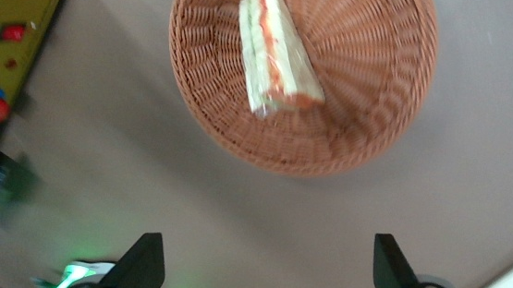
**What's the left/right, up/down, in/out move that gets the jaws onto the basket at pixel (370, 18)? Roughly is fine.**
right: 9 centimeters, up: 13 centimeters, forward: 26 centimeters

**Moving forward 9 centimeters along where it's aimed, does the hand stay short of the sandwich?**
yep

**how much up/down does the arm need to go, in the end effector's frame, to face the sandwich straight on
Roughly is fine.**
up: 9 centimeters

